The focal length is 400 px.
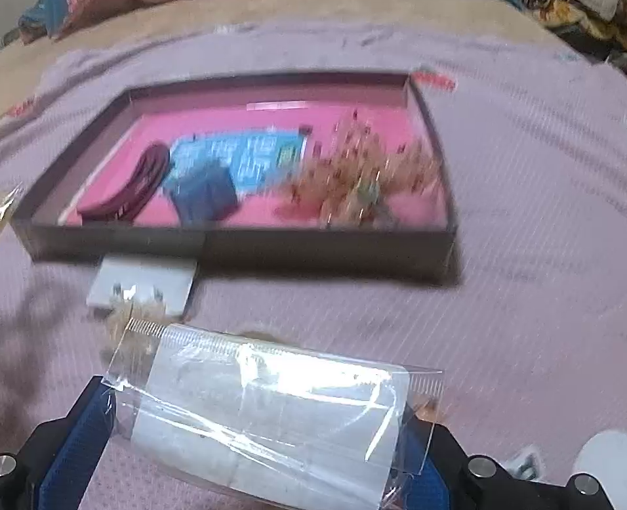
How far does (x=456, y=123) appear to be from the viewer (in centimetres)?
34.9

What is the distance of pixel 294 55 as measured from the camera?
0.49 meters

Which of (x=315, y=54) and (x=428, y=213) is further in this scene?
(x=315, y=54)

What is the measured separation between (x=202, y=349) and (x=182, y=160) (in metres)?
0.26

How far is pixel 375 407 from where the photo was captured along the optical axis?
0.321 ft

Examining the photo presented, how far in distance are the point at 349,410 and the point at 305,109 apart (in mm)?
334

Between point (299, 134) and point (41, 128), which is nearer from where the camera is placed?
point (299, 134)

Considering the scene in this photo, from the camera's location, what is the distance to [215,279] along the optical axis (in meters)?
0.23

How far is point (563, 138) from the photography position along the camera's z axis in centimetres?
32.9

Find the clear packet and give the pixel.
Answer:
(271,417)

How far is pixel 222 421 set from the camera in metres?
0.10

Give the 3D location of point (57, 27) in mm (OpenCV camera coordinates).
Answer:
(-816, -802, 999)

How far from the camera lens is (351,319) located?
0.21 m

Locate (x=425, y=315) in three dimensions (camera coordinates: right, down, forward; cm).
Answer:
(6.1, 3.1, 21.0)

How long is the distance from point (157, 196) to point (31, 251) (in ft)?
0.36

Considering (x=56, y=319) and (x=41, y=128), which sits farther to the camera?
(x=41, y=128)

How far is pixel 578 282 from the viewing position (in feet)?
0.71

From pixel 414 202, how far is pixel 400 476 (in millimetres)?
164
